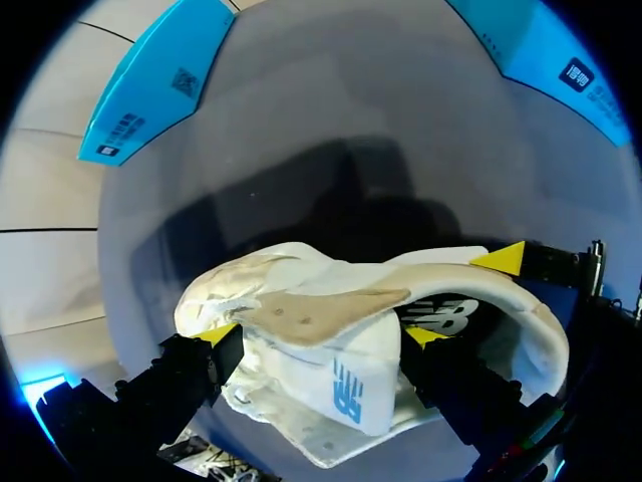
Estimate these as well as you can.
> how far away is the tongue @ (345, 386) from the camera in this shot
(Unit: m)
0.068
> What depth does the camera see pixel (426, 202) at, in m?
0.150
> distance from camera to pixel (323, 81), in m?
0.171
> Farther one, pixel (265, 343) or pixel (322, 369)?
pixel (265, 343)
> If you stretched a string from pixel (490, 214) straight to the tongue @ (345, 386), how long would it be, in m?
0.167
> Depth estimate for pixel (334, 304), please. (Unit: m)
0.076
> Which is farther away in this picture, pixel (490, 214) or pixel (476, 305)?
pixel (490, 214)
